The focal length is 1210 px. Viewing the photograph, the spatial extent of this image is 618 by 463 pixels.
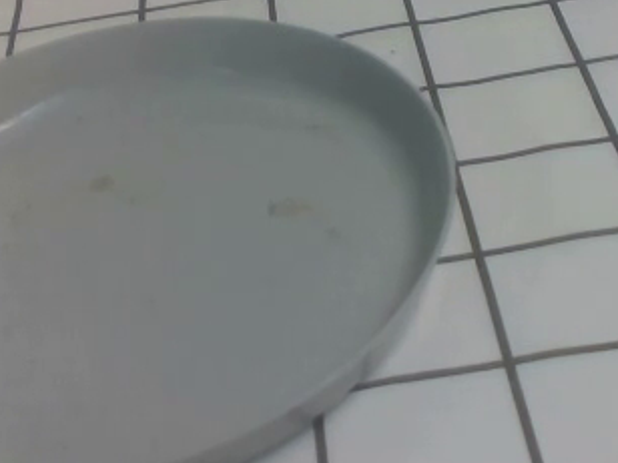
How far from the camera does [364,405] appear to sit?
29.6 centimetres

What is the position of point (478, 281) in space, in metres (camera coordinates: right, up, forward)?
(0.045, -0.013, 0.322)

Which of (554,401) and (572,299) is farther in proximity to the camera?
(572,299)

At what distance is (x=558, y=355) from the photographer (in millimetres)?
298

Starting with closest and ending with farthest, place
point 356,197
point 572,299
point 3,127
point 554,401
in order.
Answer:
point 554,401 → point 572,299 → point 356,197 → point 3,127

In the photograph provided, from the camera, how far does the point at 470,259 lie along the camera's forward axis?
0.328 metres

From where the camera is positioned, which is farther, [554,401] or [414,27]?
[414,27]

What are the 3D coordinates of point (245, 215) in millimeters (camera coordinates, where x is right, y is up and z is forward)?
(-18, 5, 354)

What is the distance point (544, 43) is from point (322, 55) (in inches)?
2.96

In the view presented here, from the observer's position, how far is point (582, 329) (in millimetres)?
303

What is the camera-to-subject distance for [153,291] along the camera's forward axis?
337mm

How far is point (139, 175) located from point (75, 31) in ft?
0.331

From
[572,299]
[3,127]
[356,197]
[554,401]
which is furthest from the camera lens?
[3,127]

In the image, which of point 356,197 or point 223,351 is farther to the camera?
point 356,197

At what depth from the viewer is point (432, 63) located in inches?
15.83

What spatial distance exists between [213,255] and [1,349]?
6.2cm

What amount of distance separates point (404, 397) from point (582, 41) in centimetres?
15.9

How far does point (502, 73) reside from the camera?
39.1 cm

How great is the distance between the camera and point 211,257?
1.126 feet

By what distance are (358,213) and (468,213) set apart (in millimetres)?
31

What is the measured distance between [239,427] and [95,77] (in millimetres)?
163

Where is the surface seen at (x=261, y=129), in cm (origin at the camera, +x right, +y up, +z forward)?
(-1.5, 3.2, 38.4)

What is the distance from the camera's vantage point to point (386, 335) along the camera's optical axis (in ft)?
0.961
